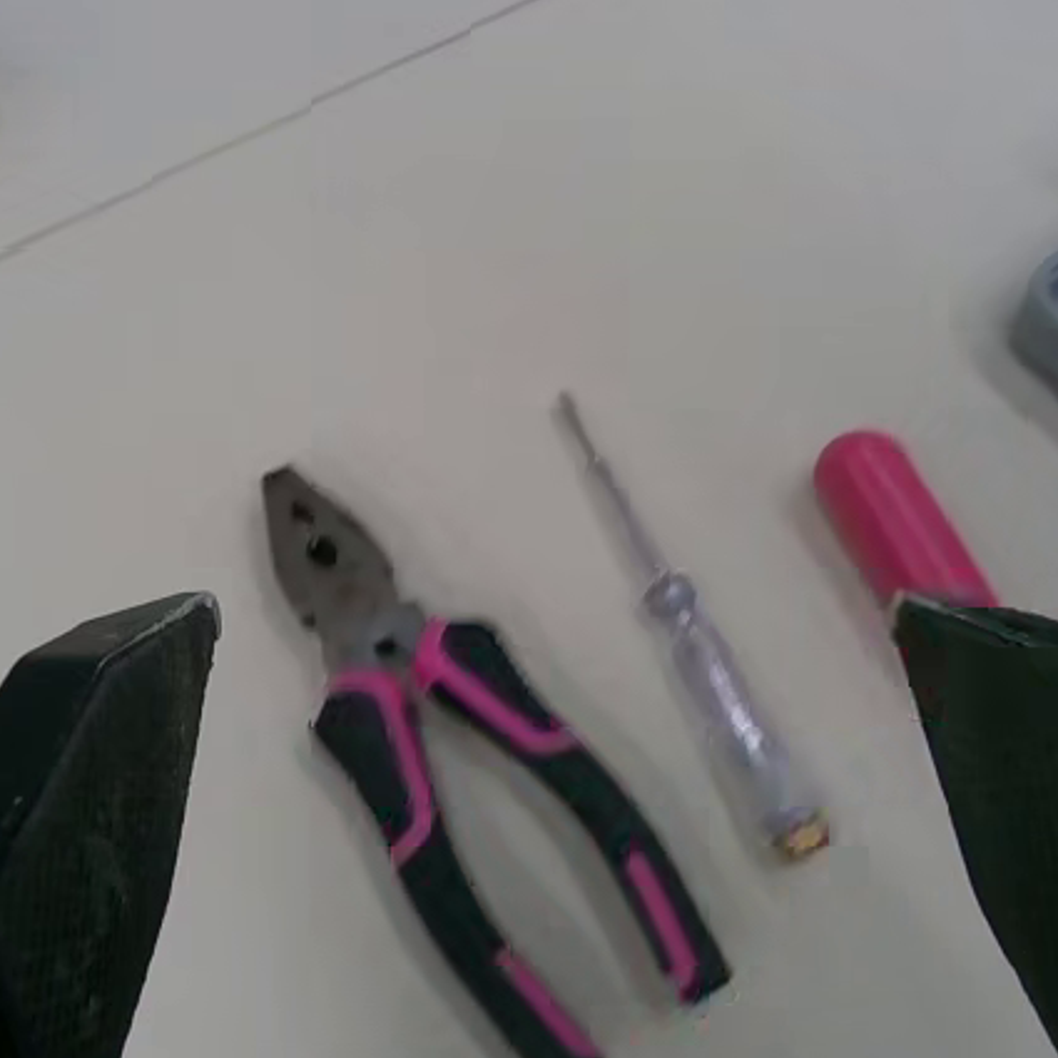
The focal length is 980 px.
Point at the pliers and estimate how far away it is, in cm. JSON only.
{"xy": [389, 653], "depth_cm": 22.8}
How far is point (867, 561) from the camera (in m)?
0.245
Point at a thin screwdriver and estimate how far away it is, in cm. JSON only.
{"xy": [795, 825], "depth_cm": 21.7}
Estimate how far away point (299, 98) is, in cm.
34.1
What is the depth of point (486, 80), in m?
0.344
